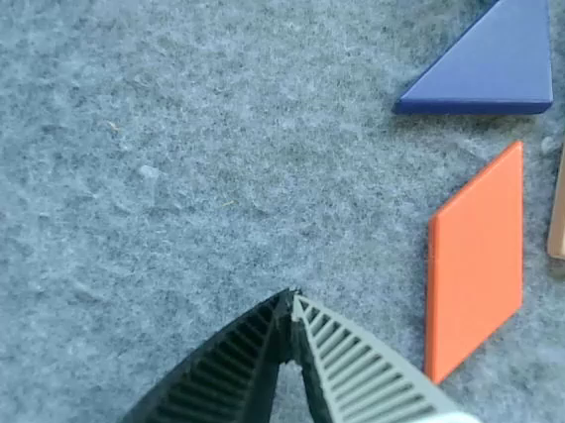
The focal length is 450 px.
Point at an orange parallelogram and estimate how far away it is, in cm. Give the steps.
Pixel: (474, 272)
Edges: (429, 260), (521, 263)
Apparent size = sqrt((521 - 429)**2 + (263 - 260)**2) = 92 px
Real size ~ 2.6 cm
Distance = focal length * real size / apparent size = 450 * 2.6 / 92 = 12.7 cm
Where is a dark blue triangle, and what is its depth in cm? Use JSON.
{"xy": [494, 71], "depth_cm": 13.1}
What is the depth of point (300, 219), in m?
0.136
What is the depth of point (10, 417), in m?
0.130
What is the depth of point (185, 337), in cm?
13.3
